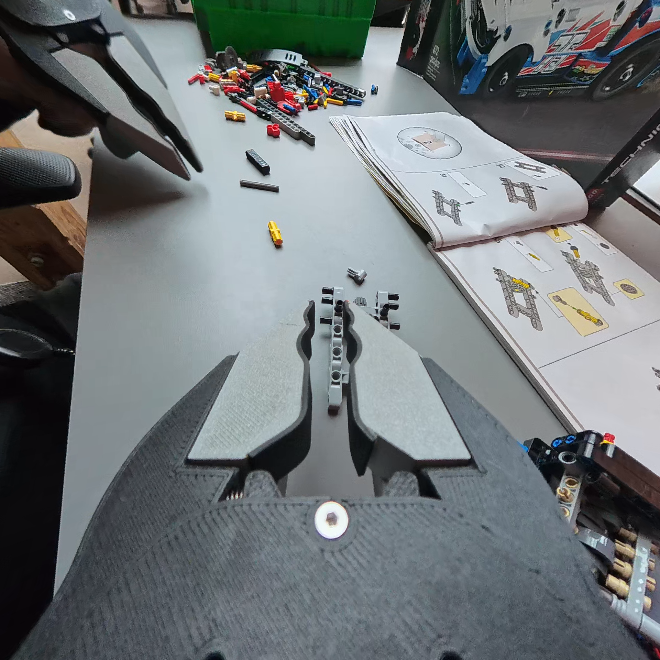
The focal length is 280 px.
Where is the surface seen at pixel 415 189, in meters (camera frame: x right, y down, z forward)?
(0.090, -0.149, 0.293)

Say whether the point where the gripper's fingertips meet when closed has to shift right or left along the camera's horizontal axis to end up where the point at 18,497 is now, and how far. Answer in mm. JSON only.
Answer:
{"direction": "left", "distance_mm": 200}

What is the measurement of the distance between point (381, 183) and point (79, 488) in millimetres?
342

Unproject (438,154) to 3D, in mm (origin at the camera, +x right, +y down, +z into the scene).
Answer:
(137, -221, 348)

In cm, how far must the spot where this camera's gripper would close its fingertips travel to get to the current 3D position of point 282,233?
12.9

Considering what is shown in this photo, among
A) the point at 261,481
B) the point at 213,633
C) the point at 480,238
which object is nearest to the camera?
the point at 213,633

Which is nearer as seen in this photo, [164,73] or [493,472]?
[493,472]

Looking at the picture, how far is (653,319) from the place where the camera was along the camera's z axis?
0.765 ft

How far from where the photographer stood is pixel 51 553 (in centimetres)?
18.1

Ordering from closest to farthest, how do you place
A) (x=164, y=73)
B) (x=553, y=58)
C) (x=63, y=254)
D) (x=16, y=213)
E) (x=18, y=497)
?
(x=18, y=497) → (x=553, y=58) → (x=164, y=73) → (x=16, y=213) → (x=63, y=254)

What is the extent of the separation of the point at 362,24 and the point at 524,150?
0.375 m

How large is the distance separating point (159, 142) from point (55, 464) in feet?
0.854

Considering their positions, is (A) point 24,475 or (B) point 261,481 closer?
(B) point 261,481

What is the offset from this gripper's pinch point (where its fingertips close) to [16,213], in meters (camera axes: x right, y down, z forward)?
(-0.849, -0.301, 0.598)

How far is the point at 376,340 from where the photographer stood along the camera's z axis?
0.340 ft

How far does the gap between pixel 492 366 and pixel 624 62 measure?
1.017ft

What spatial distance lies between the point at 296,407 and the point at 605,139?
1.304 feet

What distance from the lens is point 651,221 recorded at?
0.324 m

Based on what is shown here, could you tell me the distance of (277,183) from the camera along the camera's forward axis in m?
0.288

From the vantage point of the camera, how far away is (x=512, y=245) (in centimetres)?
26.5

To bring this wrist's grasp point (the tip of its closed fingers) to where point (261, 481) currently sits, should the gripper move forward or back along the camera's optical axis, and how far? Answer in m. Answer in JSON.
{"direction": "back", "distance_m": 0.094}

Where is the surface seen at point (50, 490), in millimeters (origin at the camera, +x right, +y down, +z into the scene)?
(-193, 110, 191)

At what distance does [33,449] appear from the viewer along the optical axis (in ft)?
0.634

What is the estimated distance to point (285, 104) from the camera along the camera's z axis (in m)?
0.368

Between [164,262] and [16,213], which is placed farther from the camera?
[16,213]

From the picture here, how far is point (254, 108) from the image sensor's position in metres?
0.359

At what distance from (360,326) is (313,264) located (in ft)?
0.445
